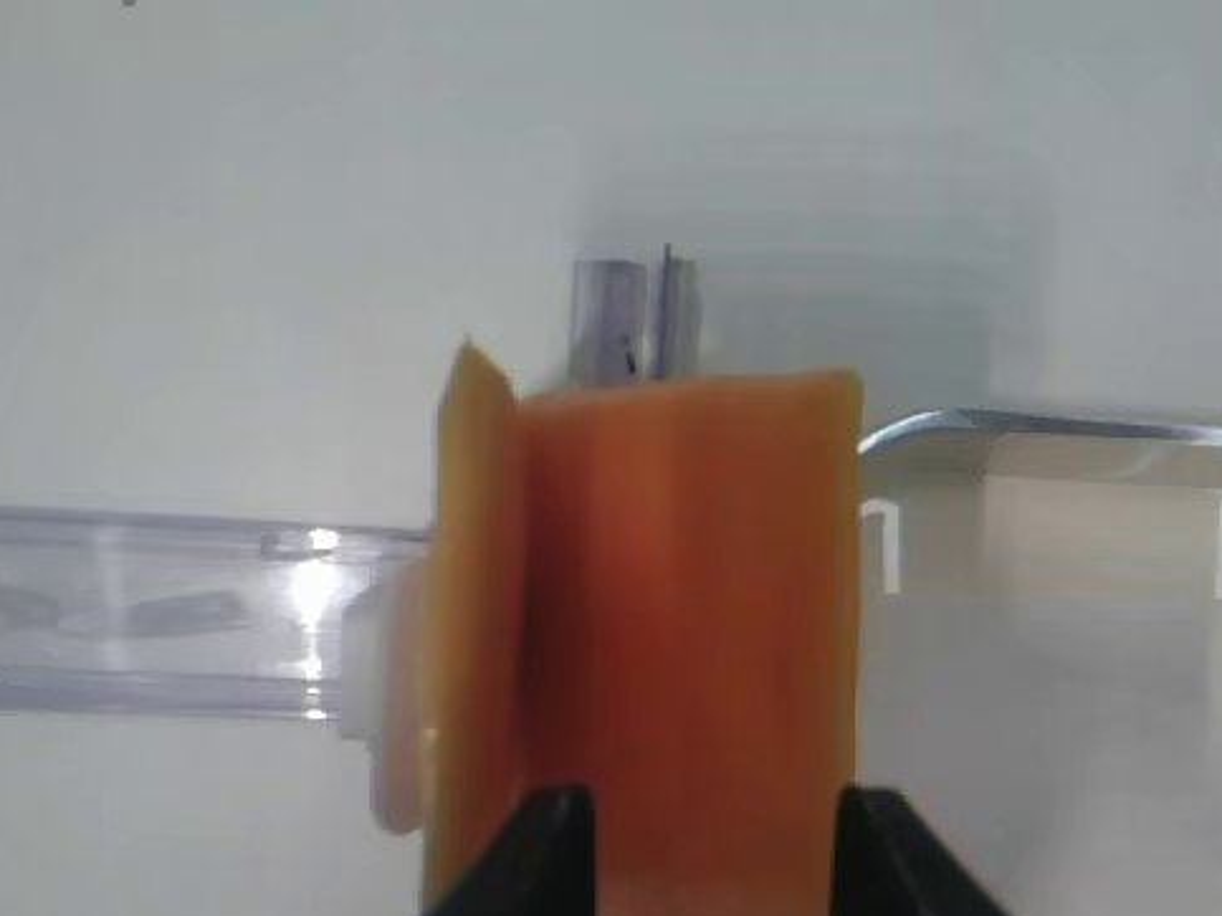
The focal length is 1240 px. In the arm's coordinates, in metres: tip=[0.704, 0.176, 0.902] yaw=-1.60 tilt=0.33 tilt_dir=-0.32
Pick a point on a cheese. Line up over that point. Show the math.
Cheese: at (702, 659)
Going straight down, the gripper lands at: (683, 746)
Error right in the picture ≈ 0.003 m
Error up in the picture ≈ 0.011 m
Picture right, in the arm's axes = (cos(yaw), sin(yaw)) = (cos(-1.60), sin(-1.60)) = (-0.029, -1.000)
Picture up, in the arm's axes = (-sin(yaw), cos(yaw)) = (1.000, -0.029)
Move = error right × picture right + error up × picture up = 0.003 × (-0.029, -1.000) + 0.011 × (1.000, -0.029) = (0.011, -0.003) m
Target = tip + move = (0.704, 0.176) + (0.011, -0.003) = (0.715, 0.173) m
Distance to move = √(0.011² + (-0.003)²) = 0.011 m
Already lined up (within 0.02 m)? 0.011 < 0.02, so yes
